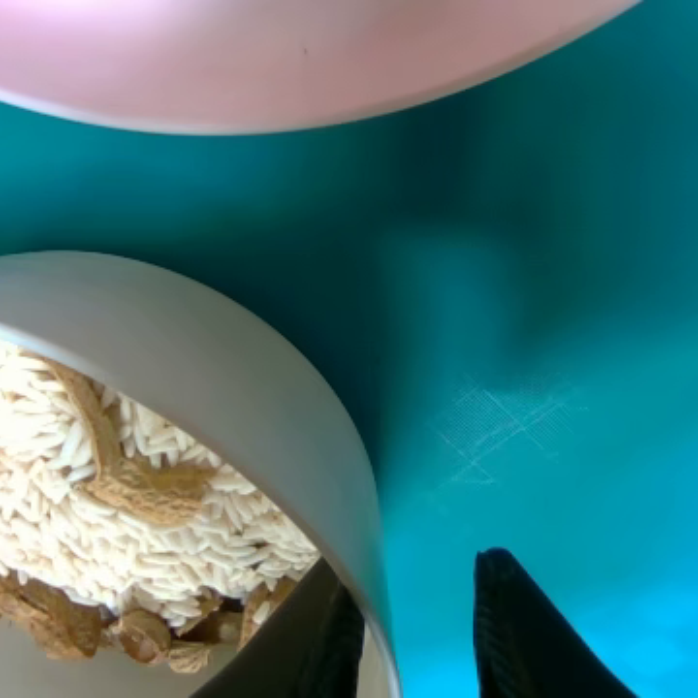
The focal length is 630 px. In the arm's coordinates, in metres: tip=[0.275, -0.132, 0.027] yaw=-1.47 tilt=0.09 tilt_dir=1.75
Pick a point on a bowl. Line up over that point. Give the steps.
Bowl: pixel (136, 326)
Going straight down, the gripper lands at: (430, 451)
Error right in the image ≈ -0.037 m
Error up in the image ≈ 0.039 m
Image right, in the arm's axes = (cos(yaw), sin(yaw)) = (cos(-1.47), sin(-1.47)) = (0.101, -0.995)
Image up, in the arm's axes = (-sin(yaw), cos(yaw)) = (0.995, 0.101)
Move = error right · image right + error up · image up = -0.037 · (0.101, -0.995) + 0.039 · (0.995, 0.101) = (0.035, 0.041) m
Target = tip + move = (0.275, -0.132) + (0.035, 0.041) = (0.310, -0.091) m
Length of the move = √(0.035² + 0.041²) = 0.054 m
Lined up before the move (within 0.02 m)? 0.054 ≥ 0.02, so no
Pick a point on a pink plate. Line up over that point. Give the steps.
Pink plate: pixel (175, 66)
Going straight down, the gripper lands at: (430, 451)
Error right in the image ≈ -0.034 m
Error up in the image ≈ 0.069 m
Image right, in the arm's axes = (cos(yaw), sin(yaw)) = (cos(-1.47), sin(-1.47)) = (0.101, -0.995)
Image up, in the arm's axes = (-sin(yaw), cos(yaw)) = (0.995, 0.101)
Move = error right · image right + error up · image up = -0.034 · (0.101, -0.995) + 0.069 · (0.995, 0.101) = (0.065, 0.041) m
Target = tip + move = (0.275, -0.132) + (0.065, 0.041) = (0.340, -0.091) m
Length of the move = √(0.065² + 0.041²) = 0.077 m
Lined up before the move (within 0.02 m)? 0.077 ≥ 0.02, so no
